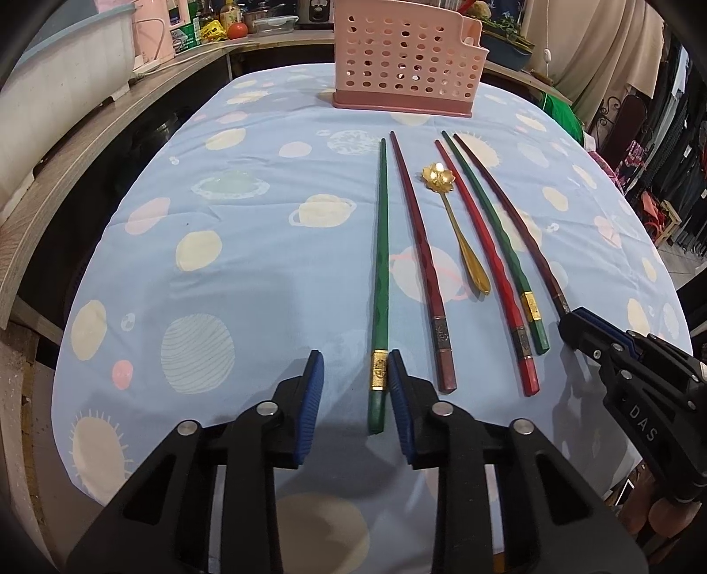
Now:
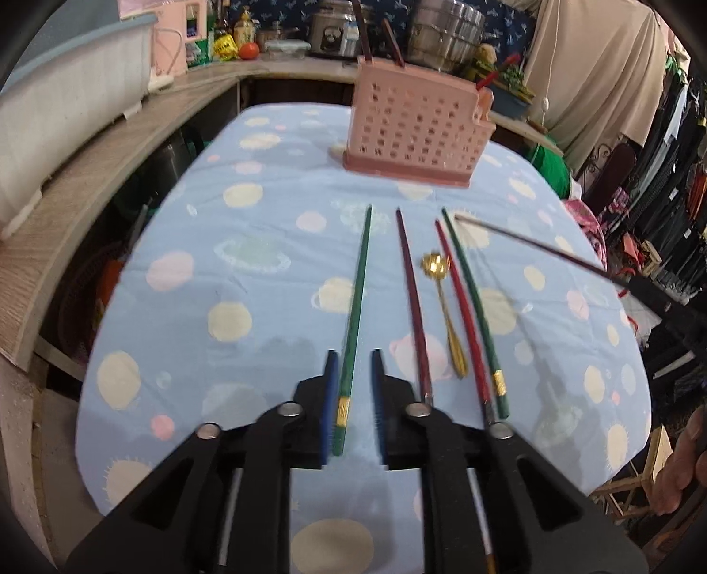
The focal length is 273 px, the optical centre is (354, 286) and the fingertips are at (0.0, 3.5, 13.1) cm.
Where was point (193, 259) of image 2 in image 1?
[170, 201]
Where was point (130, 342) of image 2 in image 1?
[101, 289]
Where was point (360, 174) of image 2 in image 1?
[350, 109]
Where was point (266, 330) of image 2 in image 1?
[237, 252]
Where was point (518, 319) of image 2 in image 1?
[544, 238]
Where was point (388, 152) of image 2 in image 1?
[377, 83]
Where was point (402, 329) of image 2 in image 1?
[402, 242]
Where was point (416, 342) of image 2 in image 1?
[420, 256]
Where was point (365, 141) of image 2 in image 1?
[350, 74]
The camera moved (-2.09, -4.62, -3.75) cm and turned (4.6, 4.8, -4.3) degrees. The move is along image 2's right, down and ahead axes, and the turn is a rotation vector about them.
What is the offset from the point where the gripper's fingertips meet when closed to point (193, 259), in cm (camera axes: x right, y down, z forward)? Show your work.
In image 1: (170, 201)
Lens distortion: too large to triangulate
Estimated depth ≈ 21.3 cm
Right of the camera ≈ -14.4 cm
Down from the camera ≈ -2.4 cm
Offset = (right, down, depth) − fingertips = (-14.4, -2.4, 21.3) − (0.0, 3.5, 13.1) = (-14.4, -5.9, 8.2) cm
Between the fingers? no
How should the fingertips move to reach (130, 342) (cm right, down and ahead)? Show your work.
In image 1: (101, 289)
Lens distortion: too large to triangulate
Estimated depth ≈ 15.9 cm
Right of the camera ≈ -17.9 cm
Down from the camera ≈ 4.5 cm
Offset = (right, down, depth) − fingertips = (-17.9, 4.5, 15.9) − (0.0, 3.5, 13.1) = (-17.9, 1.0, 2.8) cm
Between the fingers? no
